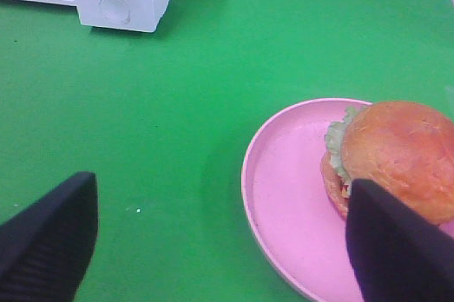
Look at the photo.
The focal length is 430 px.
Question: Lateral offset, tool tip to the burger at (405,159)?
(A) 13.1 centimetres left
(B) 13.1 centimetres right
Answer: B

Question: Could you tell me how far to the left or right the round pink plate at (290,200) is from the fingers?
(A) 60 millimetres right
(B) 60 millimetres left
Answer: A

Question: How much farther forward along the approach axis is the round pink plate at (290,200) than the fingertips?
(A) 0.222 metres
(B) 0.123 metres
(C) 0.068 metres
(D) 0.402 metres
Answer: A

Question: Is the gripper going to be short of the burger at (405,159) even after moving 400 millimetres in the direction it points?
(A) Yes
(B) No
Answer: B

